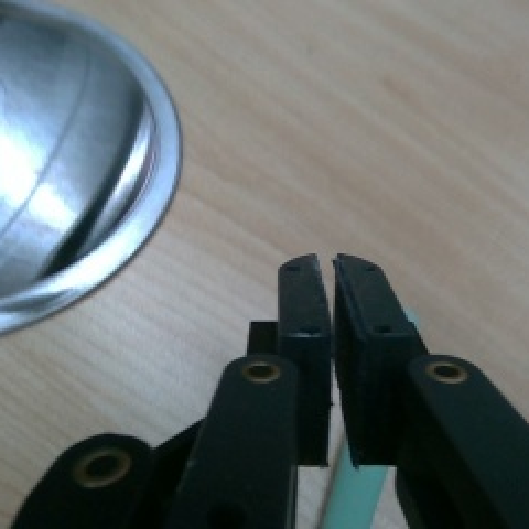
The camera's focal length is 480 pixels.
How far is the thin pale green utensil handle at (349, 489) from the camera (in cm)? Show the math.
True size: about 1.3 cm
Edges: (330, 484), (377, 497)
Apparent size = sqrt((377 - 330)^2 + (497 - 484)^2) = 49 px
Distance from the camera = focal length * true size / apparent size = 480 * 1.3 / 49 = 12.7 cm
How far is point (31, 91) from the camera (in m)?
0.174
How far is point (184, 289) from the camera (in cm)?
15.6
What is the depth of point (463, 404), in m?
0.062
